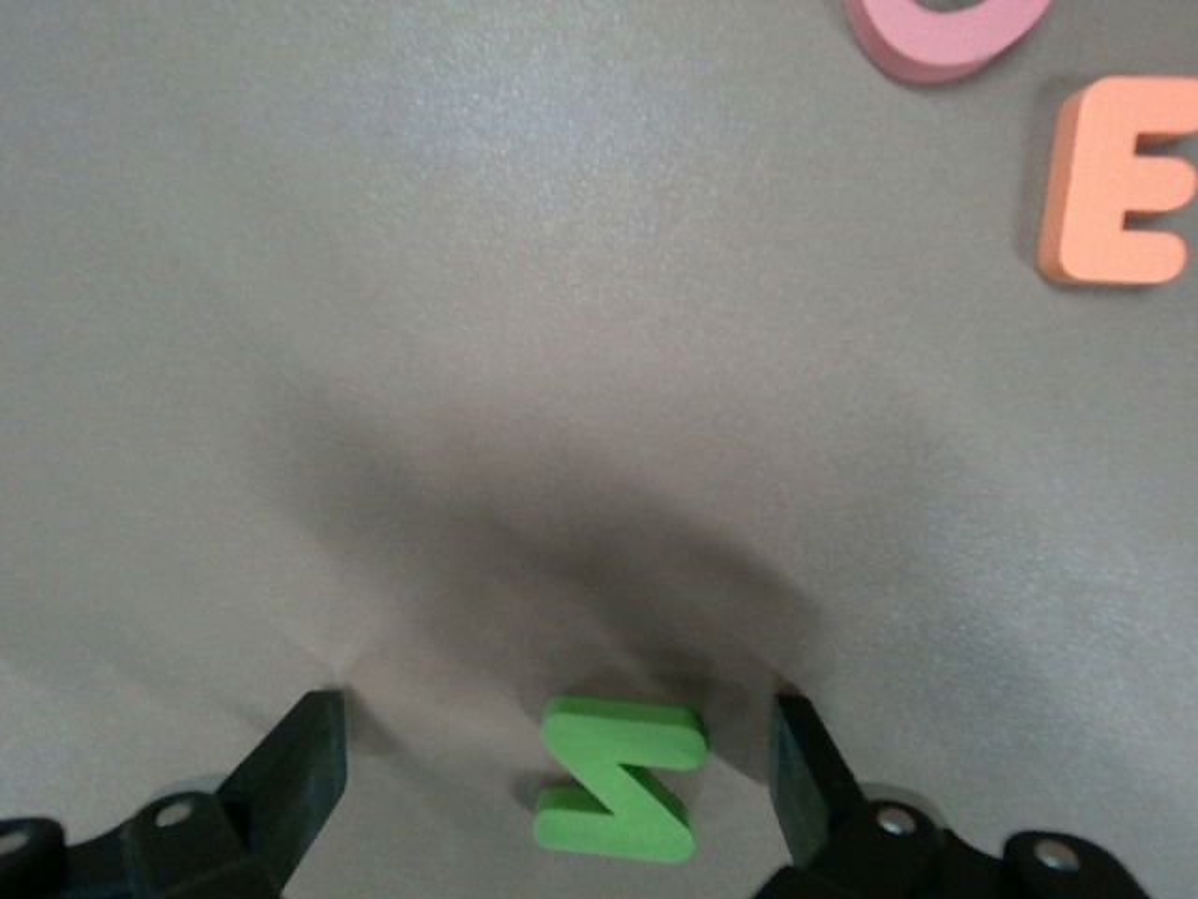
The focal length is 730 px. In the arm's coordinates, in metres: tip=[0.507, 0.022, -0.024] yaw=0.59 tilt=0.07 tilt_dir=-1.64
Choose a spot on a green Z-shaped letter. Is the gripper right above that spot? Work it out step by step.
Green Z-shaped letter: at (622, 813)
Spot straight below the gripper: (559, 731)
Error right in the picture ≈ 0.015 m
Error up in the picture ≈ -0.004 m
Picture right, in the arm's axes = (cos(yaw), sin(yaw)) = (cos(0.59), sin(0.59)) = (0.831, 0.556)
Picture up, in the arm's axes = (-sin(yaw), cos(yaw)) = (-0.556, 0.831)
Move = error right * picture right + error up * picture up = 0.015 * (0.831, 0.556) + (-0.004) * (-0.556, 0.831) = (0.015, 0.005) m
Goal = tip + move = (0.507, 0.022) + (0.015, 0.005) = (0.522, 0.027) m
Distance to move = sqrt(0.015^2 + 0.005^2) = 0.016 m
Lined up (within 0.02 m)? 0.016 < 0.02, so yes
